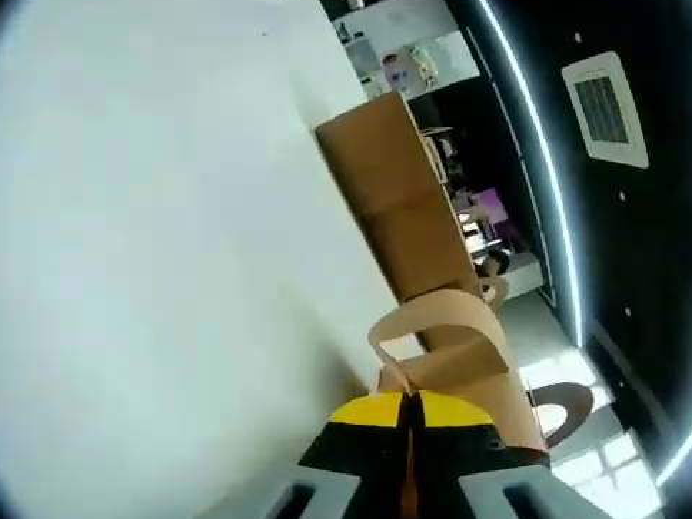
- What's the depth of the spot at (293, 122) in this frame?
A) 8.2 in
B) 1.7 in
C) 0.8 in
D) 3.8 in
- A
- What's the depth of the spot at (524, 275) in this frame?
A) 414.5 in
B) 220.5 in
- B
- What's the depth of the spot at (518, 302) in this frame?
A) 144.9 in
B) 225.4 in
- B
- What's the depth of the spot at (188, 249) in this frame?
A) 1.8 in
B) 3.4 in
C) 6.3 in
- B
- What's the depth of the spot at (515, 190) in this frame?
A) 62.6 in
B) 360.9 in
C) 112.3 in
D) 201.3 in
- D
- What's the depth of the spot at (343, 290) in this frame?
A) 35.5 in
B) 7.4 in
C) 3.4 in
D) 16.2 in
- B
